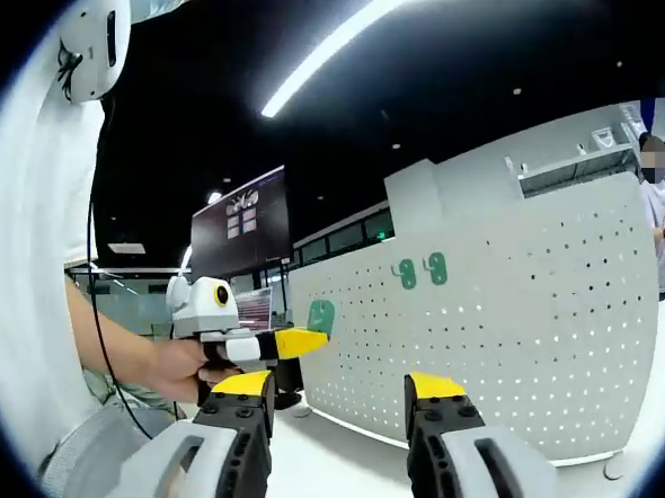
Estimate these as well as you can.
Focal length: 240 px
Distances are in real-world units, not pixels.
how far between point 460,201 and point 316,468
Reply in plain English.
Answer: Straight line: 2.96 metres.
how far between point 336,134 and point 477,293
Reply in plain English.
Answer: Straight line: 2.56 metres.
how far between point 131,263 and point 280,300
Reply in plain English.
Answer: Straight line: 4.04 metres.
